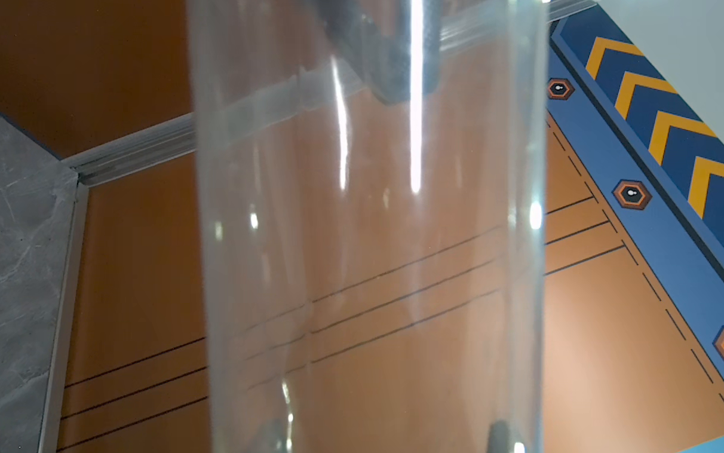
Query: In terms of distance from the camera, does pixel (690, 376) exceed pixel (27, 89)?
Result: no
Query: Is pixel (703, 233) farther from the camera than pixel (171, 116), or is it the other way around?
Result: pixel (171, 116)
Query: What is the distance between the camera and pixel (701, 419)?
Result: about 39.8 centimeters
